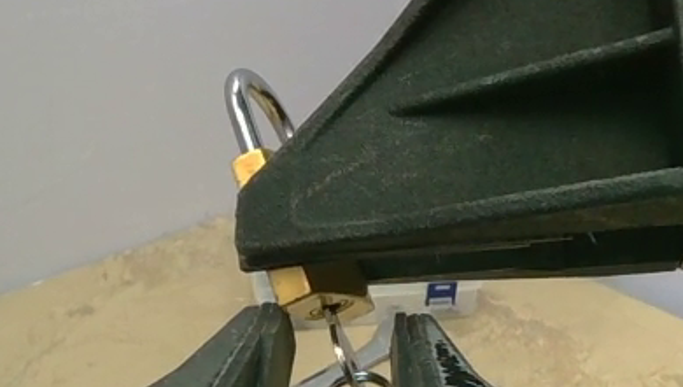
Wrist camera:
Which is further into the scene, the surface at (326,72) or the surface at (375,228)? The surface at (326,72).
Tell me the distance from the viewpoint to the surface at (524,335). 66.0 centimeters.
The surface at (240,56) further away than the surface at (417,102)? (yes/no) Yes.
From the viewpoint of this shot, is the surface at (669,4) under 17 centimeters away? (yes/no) Yes.
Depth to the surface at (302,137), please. 13.7 centimeters.
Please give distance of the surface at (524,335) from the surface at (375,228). 57.0 centimeters.
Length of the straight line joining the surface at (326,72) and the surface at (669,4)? 78.8 centimeters.
